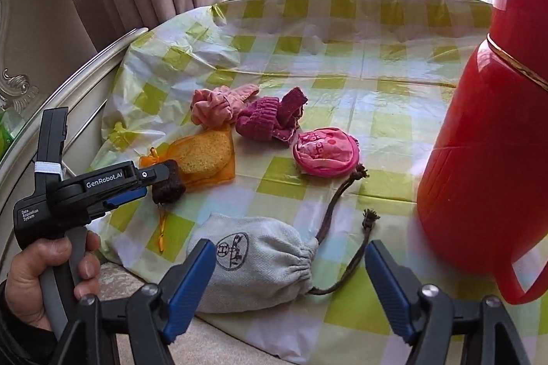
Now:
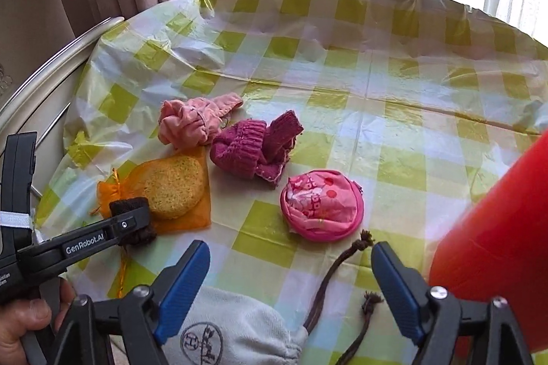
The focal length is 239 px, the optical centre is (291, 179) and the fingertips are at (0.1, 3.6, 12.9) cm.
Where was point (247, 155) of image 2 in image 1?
[265, 120]
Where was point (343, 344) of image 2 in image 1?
[348, 255]
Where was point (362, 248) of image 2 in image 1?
[358, 177]
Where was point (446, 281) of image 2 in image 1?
[430, 202]
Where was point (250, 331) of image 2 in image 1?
[271, 233]
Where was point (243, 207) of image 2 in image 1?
[264, 162]
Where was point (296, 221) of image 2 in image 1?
[305, 161]
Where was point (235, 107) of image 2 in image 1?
[253, 94]
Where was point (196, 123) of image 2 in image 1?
[223, 104]
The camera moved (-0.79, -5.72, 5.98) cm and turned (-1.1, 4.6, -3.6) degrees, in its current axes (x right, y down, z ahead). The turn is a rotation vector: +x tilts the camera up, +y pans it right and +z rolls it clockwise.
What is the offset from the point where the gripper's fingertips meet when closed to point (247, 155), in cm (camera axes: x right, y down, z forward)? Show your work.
In image 1: (265, 120)
Lens distortion: small
Without the rotation = (265, 120) rotated by (1.1, -4.6, 3.6) degrees = (249, 112)
Shift in y = 112 - 155 = -43 px
Pixels from centre = 112 - 179 = -67 px
Depth = (focal length × move down - pixels from centre × move ahead) / shift = (239 × (-5.72) - (-67) × 5.98) / (-43) = (-1367.08 - (-400.66)) / (-43) = -966.42 / (-43) = 22.5 cm
Right of the camera = (x - centre x) × depth / focal length = (247 - 291) × 22.5 / 239 = -4.1 cm
Down from the camera = (y - centre y) × depth / focal length = (155 - 179) × 22.5 / 239 = -2.3 cm
From the fingertips = (right, down, depth) - fingertips = (-4.1, -2.3, 22.5) - (0.1, 3.6, 12.9) = (-4.2, -5.9, 9.6) cm
Between the fingers? no
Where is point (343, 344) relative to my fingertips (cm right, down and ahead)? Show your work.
In image 1: (348, 255)
Lens distortion: too large to triangulate
Depth by eye ≈ 14.4 cm
Right of the camera ≈ 3.9 cm
Down from the camera ≈ 12.4 cm
From the fingertips = (right, down, depth) - fingertips = (3.9, 12.4, 14.4) - (0.1, 3.6, 12.9) = (3.8, 8.8, 1.5) cm
Between the fingers? no
